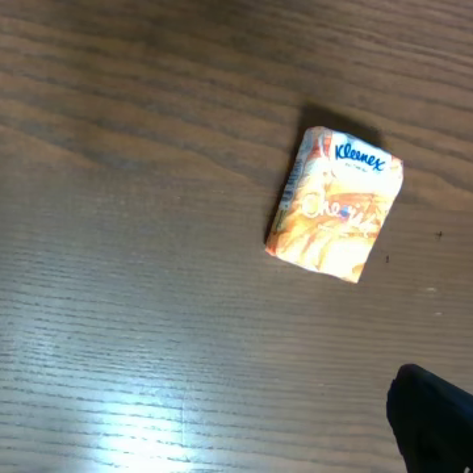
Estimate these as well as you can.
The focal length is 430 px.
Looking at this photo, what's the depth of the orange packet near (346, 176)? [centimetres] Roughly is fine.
23cm
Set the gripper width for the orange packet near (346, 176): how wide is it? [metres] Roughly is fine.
0.06m
